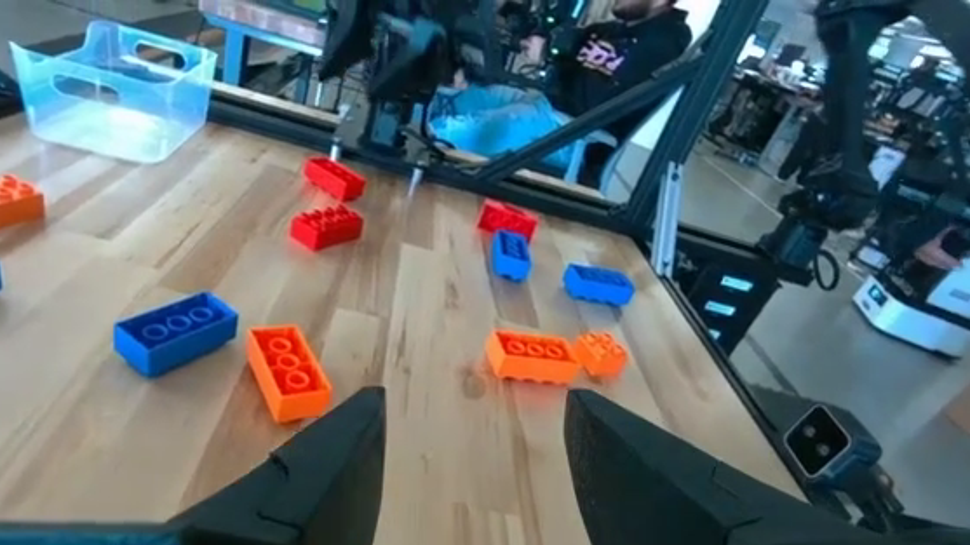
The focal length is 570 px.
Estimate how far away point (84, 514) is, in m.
0.25
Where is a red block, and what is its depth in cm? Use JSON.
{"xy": [335, 180], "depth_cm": 60.9}
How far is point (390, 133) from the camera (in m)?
0.73
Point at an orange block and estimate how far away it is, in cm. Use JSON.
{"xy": [293, 382], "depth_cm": 33.4}
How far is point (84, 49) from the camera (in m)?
0.60
